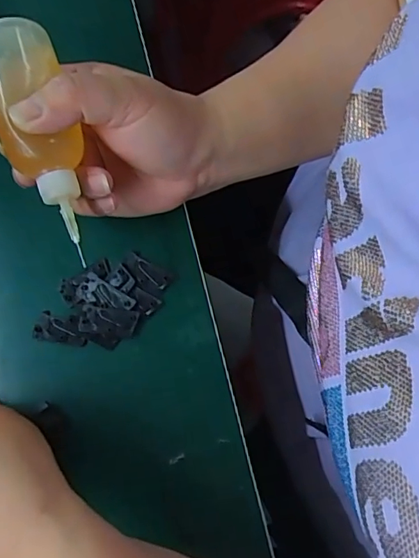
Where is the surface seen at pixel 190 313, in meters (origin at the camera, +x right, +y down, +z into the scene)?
(-0.012, 0.022, 0.314)

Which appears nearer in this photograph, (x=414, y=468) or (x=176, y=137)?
(x=414, y=468)

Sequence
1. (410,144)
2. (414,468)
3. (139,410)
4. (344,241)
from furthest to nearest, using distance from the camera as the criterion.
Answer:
1. (139,410)
2. (344,241)
3. (410,144)
4. (414,468)

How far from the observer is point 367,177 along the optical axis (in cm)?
22.6

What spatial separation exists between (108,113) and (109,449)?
188 millimetres

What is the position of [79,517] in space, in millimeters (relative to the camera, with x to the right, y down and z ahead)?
(-56, 102, 211)

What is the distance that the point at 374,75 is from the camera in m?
0.230

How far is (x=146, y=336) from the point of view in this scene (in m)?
0.310

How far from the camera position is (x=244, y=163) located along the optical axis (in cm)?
32.0

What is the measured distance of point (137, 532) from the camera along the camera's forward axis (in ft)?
0.912

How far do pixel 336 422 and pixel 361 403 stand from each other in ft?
0.089

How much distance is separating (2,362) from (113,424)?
7.8 centimetres

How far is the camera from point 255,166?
0.328 metres

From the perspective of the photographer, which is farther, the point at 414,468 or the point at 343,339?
the point at 343,339

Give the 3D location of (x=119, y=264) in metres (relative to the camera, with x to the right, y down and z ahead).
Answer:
(-0.058, -0.009, 0.320)

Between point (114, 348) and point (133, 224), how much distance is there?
80 millimetres

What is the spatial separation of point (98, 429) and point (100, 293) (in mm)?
82

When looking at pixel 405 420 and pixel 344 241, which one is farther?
pixel 344 241

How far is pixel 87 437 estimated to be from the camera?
0.965 ft

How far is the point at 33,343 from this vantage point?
306 mm

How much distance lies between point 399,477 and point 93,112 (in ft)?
0.698

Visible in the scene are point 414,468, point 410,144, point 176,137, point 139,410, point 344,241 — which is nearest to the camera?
point 414,468

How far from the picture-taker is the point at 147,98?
259mm
